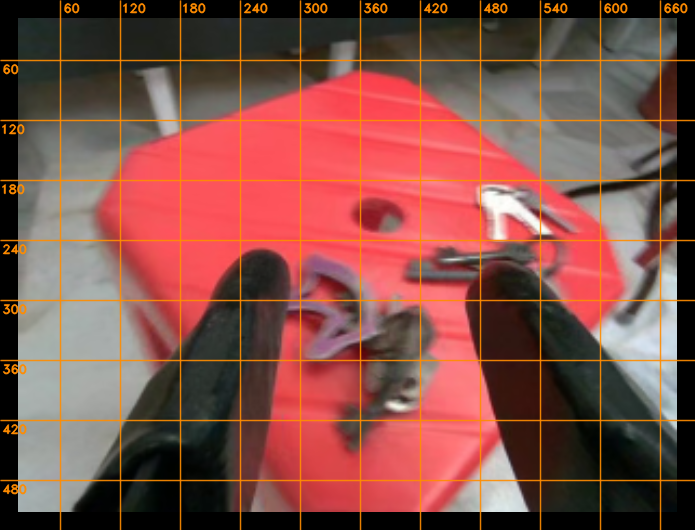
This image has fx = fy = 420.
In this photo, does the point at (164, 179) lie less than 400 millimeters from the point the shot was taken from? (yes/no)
yes
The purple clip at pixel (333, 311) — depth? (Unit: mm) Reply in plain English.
The camera is 200 millimeters from the purple clip at pixel (333, 311).
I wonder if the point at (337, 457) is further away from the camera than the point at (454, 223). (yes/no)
no
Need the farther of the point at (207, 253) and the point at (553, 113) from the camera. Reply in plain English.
The point at (553, 113) is further away.
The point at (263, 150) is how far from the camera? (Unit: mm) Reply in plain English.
Close to 274 millimeters.
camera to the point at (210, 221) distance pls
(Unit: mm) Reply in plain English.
The point at (210, 221) sits about 236 millimeters away.
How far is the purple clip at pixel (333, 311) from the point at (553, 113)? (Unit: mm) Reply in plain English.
1194 millimeters
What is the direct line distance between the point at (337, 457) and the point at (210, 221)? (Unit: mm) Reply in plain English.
Somewhere around 144 millimeters.
